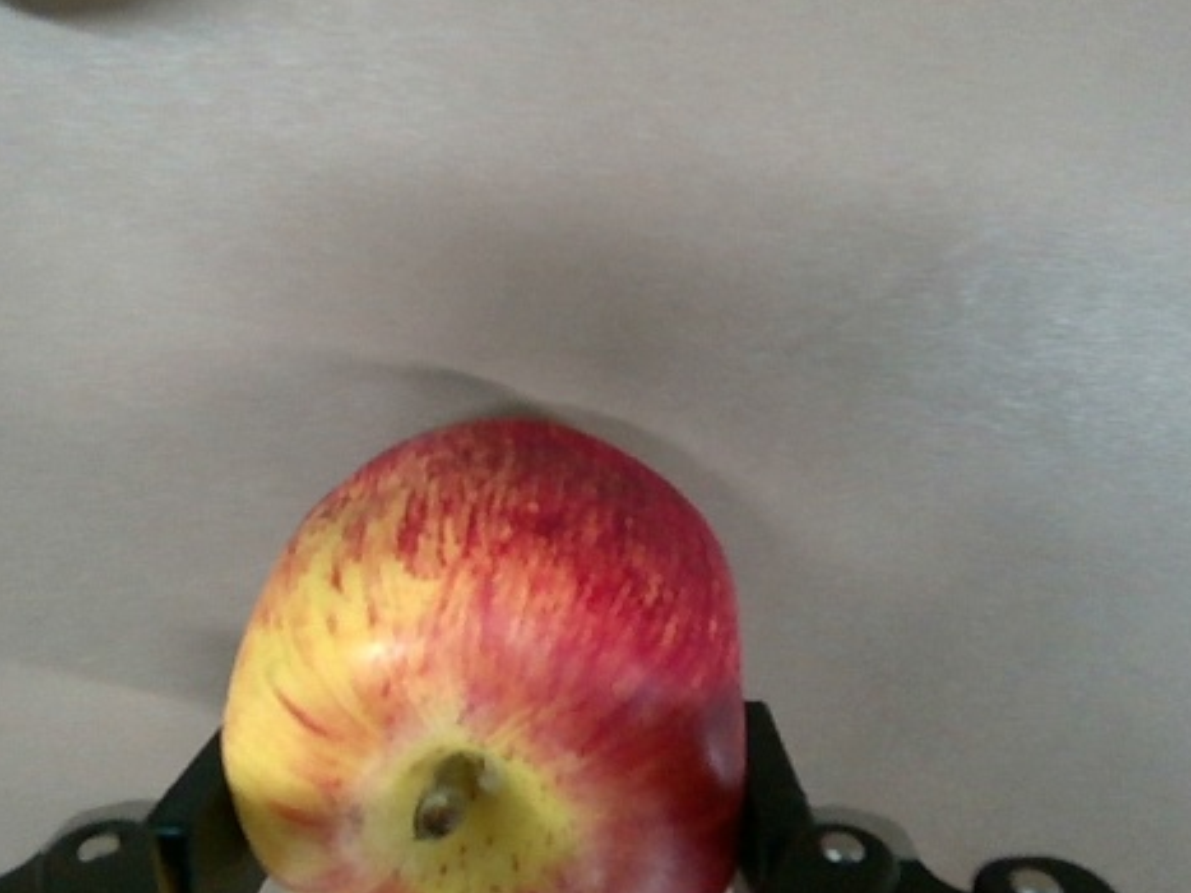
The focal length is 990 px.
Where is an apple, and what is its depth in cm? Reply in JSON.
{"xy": [485, 720], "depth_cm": 11.1}
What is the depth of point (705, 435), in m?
0.17
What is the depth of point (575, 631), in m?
0.11
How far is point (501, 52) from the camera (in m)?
0.15
